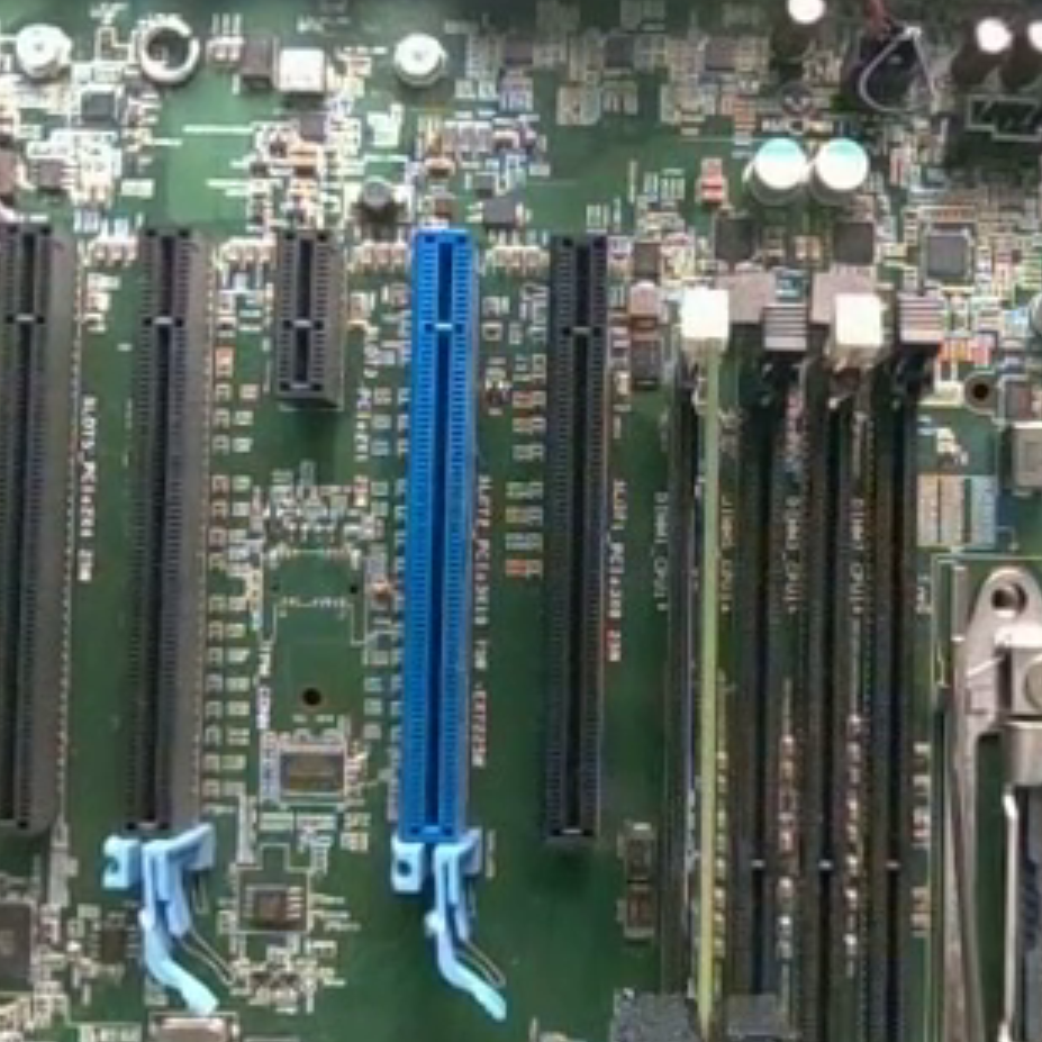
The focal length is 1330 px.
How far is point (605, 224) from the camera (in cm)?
20.9
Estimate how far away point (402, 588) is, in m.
0.205
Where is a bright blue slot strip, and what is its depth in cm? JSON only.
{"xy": [443, 561], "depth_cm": 19.9}
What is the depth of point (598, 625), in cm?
20.1
